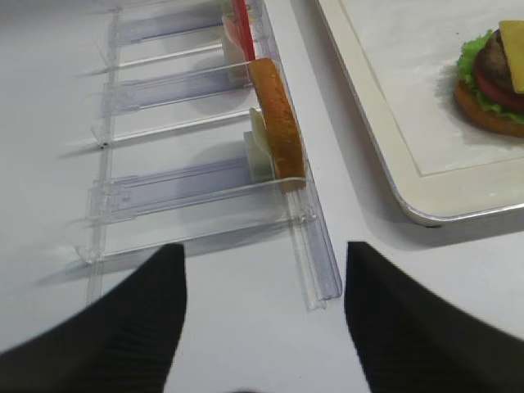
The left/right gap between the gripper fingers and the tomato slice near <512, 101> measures 19 centimeters to the right.
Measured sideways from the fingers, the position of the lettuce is 19 centimeters to the right.
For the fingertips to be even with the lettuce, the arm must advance 27 centimeters.
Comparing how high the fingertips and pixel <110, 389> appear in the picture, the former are higher.
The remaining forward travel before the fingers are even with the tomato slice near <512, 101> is 21 centimeters.
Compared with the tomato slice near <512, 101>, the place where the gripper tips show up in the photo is lower.
